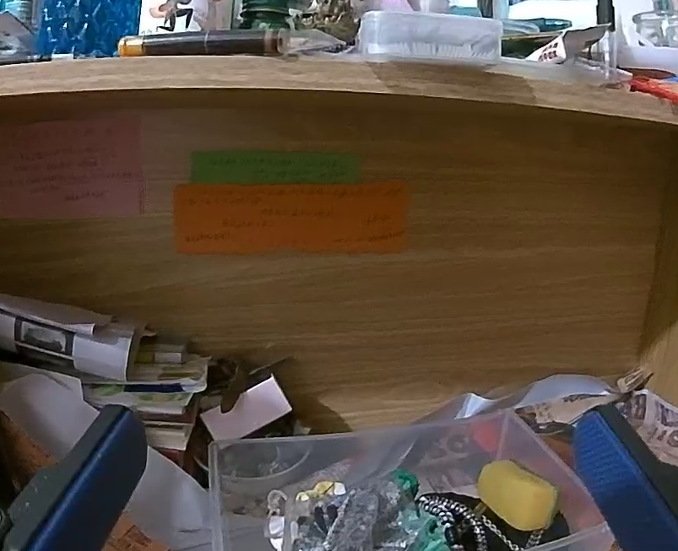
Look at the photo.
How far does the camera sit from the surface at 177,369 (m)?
about 0.392 metres
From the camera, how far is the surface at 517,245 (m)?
about 0.493 metres
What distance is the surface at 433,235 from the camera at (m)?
about 0.476 metres
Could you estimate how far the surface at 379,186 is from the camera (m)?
about 0.454 metres
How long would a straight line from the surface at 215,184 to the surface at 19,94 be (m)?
about 0.238 metres
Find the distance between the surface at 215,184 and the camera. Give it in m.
about 0.429 metres
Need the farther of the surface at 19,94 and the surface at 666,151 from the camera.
the surface at 666,151
